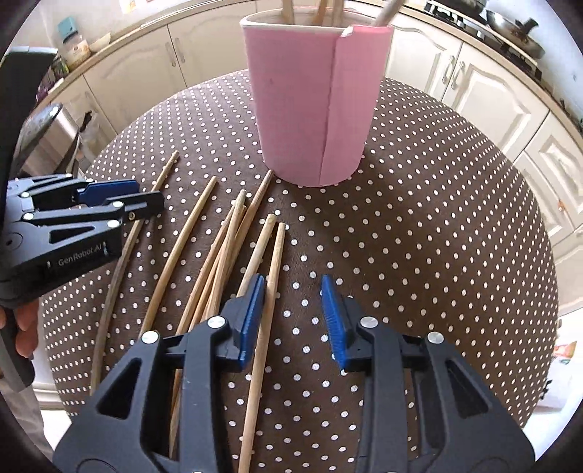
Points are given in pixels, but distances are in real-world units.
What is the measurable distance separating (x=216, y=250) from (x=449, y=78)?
1017 millimetres

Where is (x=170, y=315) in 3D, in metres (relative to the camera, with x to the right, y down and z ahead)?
(-0.078, 0.059, 0.120)

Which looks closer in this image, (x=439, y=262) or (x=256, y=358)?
(x=256, y=358)

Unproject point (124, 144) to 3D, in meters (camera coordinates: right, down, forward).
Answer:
(-0.207, -0.098, 0.205)

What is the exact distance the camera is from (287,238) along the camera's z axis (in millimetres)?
142

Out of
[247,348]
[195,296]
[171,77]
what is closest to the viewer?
[247,348]

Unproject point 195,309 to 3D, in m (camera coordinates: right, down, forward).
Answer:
(-0.059, 0.051, 0.120)

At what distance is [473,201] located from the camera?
0.150 meters

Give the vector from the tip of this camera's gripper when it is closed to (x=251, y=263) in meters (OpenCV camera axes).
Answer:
(-0.025, -0.013, 0.001)

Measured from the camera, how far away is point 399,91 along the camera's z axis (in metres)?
0.228

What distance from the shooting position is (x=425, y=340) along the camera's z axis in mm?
62

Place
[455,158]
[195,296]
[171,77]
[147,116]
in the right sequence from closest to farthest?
[195,296] < [455,158] < [147,116] < [171,77]

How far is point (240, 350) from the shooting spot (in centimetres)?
6.9

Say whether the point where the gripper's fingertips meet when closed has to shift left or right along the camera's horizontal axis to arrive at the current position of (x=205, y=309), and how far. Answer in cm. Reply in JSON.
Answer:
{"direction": "left", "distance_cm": 5.2}

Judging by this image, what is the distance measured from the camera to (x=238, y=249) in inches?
5.36

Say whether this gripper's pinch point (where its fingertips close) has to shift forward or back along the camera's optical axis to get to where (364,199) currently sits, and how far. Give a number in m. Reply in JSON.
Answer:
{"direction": "forward", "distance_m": 0.024}

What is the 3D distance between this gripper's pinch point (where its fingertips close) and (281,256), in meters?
0.020

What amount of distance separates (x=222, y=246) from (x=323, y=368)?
0.306 ft

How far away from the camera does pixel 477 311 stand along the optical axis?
0.110 meters

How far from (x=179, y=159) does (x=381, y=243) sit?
18.4cm

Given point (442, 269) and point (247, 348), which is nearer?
point (247, 348)

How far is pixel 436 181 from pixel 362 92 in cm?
11.3

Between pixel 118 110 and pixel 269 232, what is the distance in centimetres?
111.9

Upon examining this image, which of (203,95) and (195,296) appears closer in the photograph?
(195,296)

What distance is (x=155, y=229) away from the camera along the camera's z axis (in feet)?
0.485

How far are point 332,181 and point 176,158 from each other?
143mm

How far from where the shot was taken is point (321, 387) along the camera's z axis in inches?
3.92
